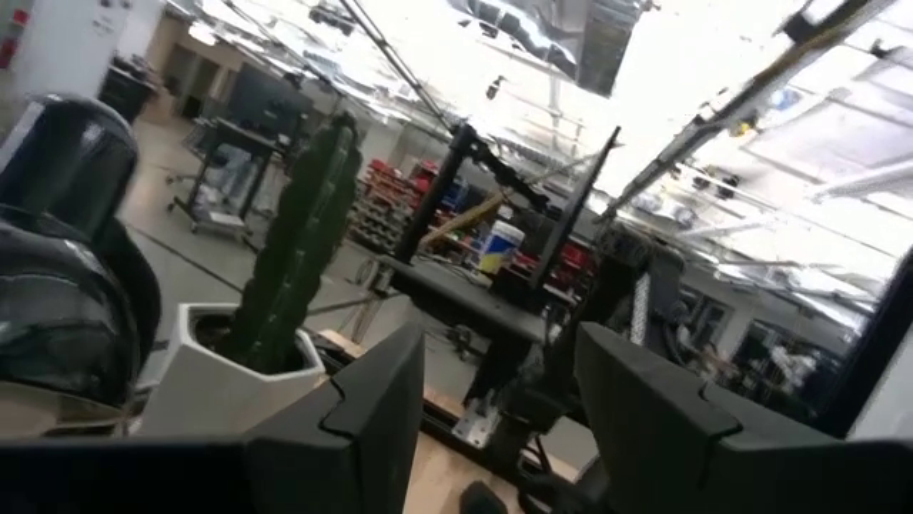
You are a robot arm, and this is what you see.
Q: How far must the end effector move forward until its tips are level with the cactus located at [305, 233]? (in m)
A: Approx. 0.286 m
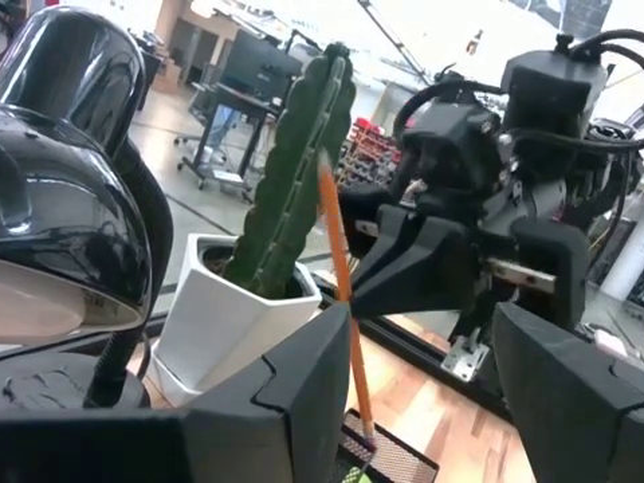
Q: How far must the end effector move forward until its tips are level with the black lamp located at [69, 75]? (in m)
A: Approx. 0.111 m
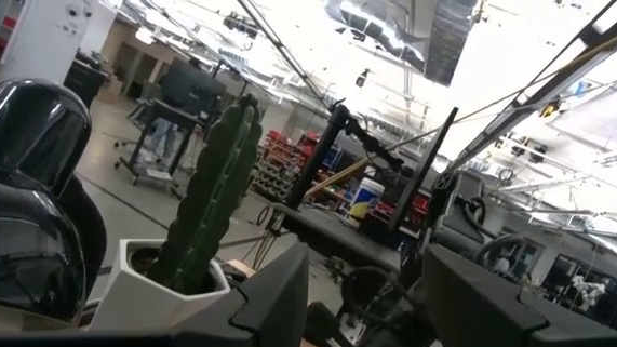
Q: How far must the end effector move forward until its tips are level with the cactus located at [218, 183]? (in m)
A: Approx. 0.280 m
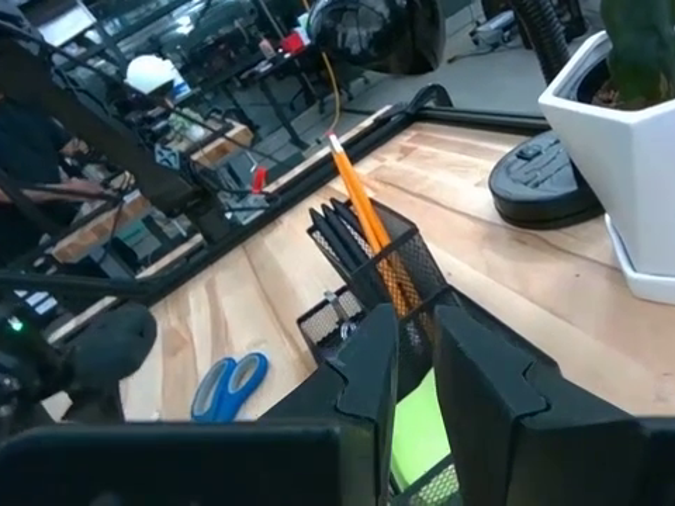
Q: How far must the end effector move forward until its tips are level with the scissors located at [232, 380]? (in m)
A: Approx. 0.254 m
